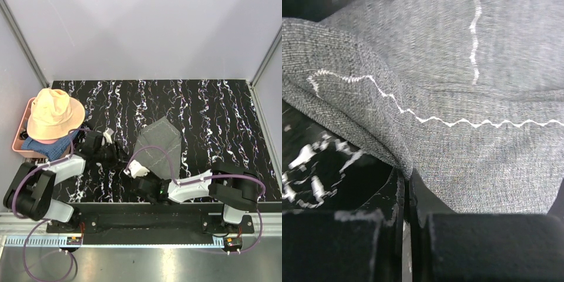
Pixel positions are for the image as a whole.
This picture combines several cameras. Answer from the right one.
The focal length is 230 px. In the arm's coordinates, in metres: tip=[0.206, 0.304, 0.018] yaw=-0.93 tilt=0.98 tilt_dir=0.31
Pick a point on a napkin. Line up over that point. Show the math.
Napkin: pixel (495, 77)
Going straight down, the gripper lands at: (402, 172)
Gap right in the picture ~ 0.080 m
Gap up in the picture ~ 0.074 m
Picture right, in the arm's axes = (cos(yaw), sin(yaw)) = (cos(-0.93), sin(-0.93)) = (0.598, -0.802)
Picture up, in the arm's axes = (-sin(yaw), cos(yaw)) = (0.802, 0.598)
Move = gap right * picture right + gap up * picture up = 0.080 * (0.598, -0.802) + 0.074 * (0.802, 0.598) = (0.107, -0.020) m
Goal = tip + move = (0.206, 0.304) + (0.107, -0.020) = (0.313, 0.284) m
Length of the move = sqrt(0.107**2 + (-0.020)**2) = 0.109 m
Already lined up (within 0.02 m)? 0.109 >= 0.02, so no
